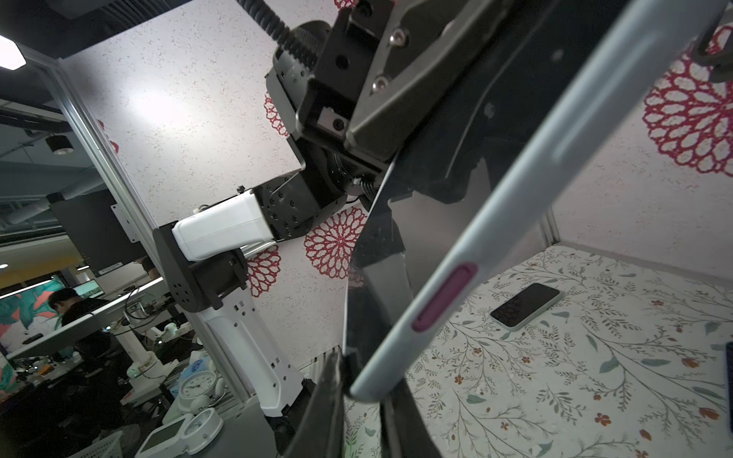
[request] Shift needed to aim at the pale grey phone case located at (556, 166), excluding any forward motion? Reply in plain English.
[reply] 31 mm to the right and 77 mm up in the gripper's own frame.
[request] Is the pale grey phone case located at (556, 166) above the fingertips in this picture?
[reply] Yes.
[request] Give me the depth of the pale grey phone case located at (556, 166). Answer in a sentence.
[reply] It's about 41 mm away.
